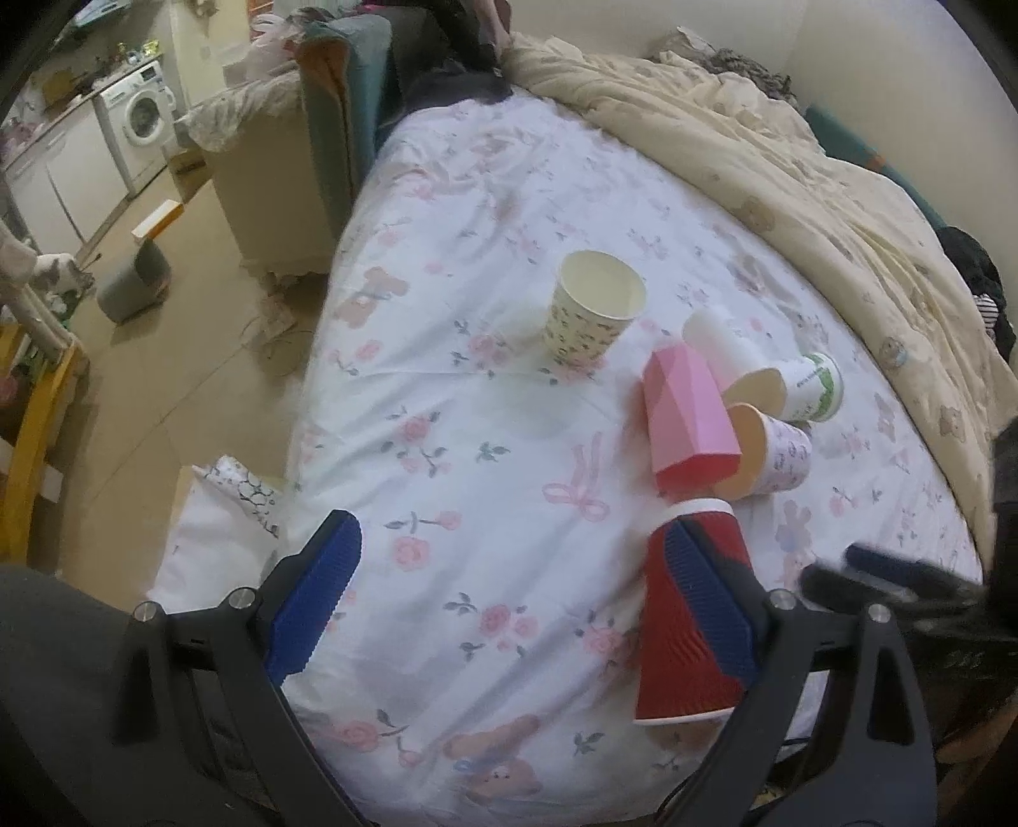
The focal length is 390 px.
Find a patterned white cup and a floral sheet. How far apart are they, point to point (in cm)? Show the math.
Patterned white cup: at (599, 297), depth ≈ 25.9 cm
Floral sheet: at (468, 684), depth ≈ 17.3 cm
Difference in the image plane ≈ 24.2 cm
Depth difference = 25.9 − 17.3 = 8.6 cm
Distance = √(difference in the image plane² + depth difference²) = √(24.2² + 8.6²) = 25.7 cm
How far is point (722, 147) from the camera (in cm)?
46.5
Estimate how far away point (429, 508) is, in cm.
22.7
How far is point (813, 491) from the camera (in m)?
0.280
